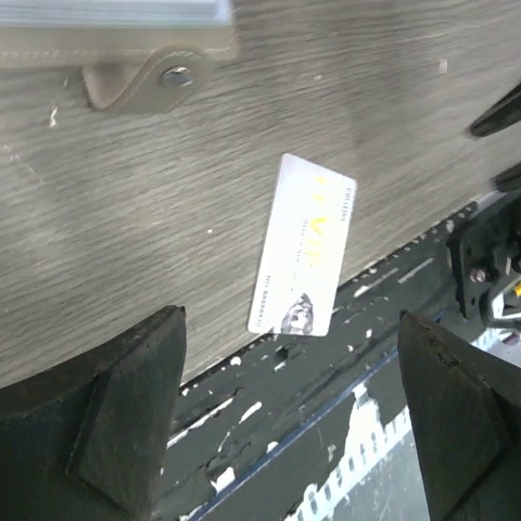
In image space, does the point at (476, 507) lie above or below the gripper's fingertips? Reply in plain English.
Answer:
The point at (476, 507) appears below the gripper's fingertips in the shot.
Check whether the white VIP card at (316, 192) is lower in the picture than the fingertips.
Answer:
No.
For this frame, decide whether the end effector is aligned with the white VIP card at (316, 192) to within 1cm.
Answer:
No
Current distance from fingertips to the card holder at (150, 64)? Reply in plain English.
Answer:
From the end effector fingertips to the card holder it is 8.7cm.
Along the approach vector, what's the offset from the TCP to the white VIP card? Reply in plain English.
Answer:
Measured along the approach axis, the fingertips are short of the white VIP card by 9.6cm.
